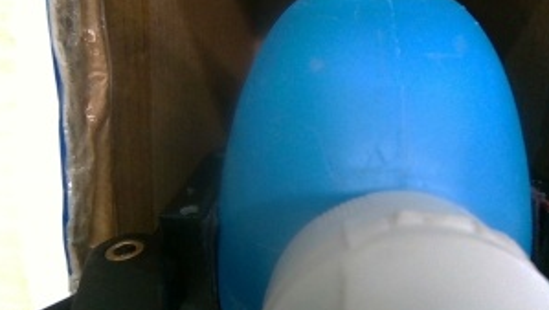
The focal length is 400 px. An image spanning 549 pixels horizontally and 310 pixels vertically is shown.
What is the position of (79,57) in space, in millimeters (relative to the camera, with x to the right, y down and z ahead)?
(-32, -16, 70)

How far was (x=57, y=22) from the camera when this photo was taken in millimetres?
68

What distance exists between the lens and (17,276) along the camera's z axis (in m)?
0.28

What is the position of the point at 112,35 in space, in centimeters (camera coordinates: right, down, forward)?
(-2.9, -2.2, 7.6)

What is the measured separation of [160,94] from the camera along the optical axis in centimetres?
8.4

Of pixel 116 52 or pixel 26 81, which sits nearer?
pixel 116 52

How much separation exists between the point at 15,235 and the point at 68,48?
0.850 ft

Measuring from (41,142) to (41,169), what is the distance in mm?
18

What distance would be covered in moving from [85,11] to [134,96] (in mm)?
15

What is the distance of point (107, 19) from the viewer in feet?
0.24

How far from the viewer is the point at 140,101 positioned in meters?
0.08

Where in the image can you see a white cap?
(415,292)

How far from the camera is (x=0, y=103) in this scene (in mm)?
262

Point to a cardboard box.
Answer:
(158, 65)

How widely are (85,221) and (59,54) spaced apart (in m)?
0.03

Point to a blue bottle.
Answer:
(377,99)

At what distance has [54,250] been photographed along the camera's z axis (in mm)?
274

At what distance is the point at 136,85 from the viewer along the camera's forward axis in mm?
74
